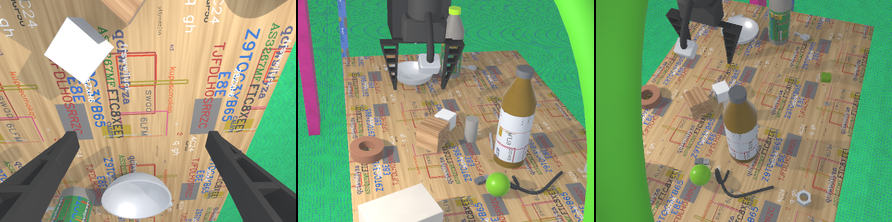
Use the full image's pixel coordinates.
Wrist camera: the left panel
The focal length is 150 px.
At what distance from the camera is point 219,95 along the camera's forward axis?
0.178 metres

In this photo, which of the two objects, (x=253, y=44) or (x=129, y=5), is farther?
(x=253, y=44)

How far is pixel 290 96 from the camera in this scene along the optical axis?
1249 mm

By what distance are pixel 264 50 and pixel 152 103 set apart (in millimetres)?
128

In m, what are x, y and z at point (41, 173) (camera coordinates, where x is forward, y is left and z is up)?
(0.076, 0.054, -0.032)

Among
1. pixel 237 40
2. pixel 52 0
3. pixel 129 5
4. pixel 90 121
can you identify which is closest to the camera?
pixel 129 5

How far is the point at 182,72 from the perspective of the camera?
6.32 inches

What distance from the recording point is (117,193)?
25.1 centimetres

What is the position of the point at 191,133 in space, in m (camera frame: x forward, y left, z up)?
(0.205, -0.060, -0.031)

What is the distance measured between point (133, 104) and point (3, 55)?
13.3cm

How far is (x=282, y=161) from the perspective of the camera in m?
1.668

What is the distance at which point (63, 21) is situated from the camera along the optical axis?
132 millimetres

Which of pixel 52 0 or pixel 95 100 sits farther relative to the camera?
pixel 95 100

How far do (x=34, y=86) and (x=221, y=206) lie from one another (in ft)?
1.246

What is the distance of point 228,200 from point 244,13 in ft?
8.169

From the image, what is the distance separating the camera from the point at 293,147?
156.6cm

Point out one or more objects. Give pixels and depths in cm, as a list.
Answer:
- bowl [136, 196]: 26.5 cm
- cube [78, 48]: 11.2 cm

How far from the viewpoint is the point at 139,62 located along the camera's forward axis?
0.503ft
